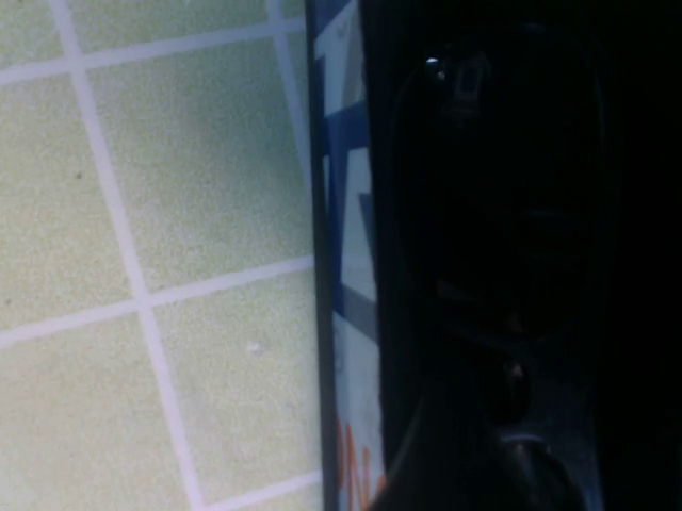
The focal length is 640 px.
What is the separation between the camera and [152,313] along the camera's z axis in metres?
0.135

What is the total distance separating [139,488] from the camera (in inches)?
5.49

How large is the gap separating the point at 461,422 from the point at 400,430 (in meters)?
0.024

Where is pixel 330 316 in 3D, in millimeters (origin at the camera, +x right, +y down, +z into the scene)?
(-2, 10, 137)

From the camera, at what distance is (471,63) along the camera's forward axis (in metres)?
0.130

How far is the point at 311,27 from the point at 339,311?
0.058 meters

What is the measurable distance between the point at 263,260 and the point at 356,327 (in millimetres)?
29

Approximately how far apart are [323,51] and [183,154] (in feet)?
0.115

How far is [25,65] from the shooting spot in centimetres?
12.5

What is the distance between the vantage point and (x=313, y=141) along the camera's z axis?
5.36 inches

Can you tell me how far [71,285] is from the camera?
0.431 feet

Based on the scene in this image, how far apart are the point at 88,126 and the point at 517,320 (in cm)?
9.3

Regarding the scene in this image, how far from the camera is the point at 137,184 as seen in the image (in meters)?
0.132

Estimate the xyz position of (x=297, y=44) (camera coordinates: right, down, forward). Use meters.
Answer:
(-0.009, -0.047, 0.134)

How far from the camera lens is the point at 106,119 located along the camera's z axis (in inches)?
5.07

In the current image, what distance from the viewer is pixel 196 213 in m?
0.135

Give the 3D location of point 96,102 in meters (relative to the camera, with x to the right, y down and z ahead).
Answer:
(-0.048, -0.033, 0.128)

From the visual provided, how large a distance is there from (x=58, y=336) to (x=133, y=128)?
0.147 ft
